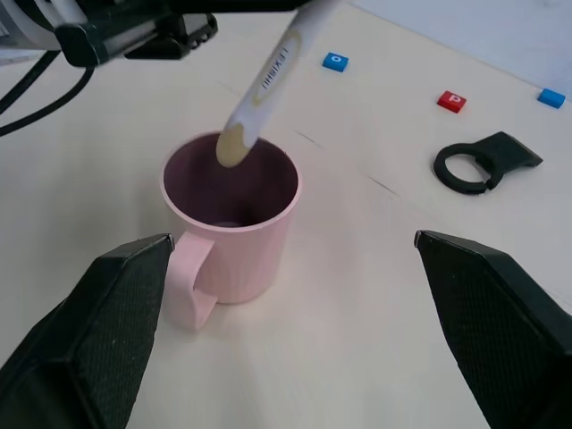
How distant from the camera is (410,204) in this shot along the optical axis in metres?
0.343

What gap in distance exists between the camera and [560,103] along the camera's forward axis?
485 mm

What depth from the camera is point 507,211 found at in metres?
0.351

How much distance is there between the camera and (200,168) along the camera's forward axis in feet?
0.757

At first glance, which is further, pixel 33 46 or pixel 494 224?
pixel 494 224

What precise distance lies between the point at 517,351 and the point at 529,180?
1.315 ft

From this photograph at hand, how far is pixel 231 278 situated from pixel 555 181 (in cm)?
38.4

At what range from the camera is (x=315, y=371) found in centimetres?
23.1

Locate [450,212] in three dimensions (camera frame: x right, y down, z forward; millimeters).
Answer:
(165, -2, 342)

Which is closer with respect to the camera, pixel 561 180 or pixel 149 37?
pixel 149 37

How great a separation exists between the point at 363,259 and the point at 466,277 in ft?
0.716

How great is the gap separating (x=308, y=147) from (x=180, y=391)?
26.2 centimetres

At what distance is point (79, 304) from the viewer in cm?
6.4

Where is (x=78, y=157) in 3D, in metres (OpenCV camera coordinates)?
(-0.192, -0.053, 0.330)

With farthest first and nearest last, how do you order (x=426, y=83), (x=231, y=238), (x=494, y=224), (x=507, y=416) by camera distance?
(x=426, y=83)
(x=494, y=224)
(x=231, y=238)
(x=507, y=416)

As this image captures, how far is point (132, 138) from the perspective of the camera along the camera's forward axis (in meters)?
0.354

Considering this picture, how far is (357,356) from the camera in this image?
24.0 cm
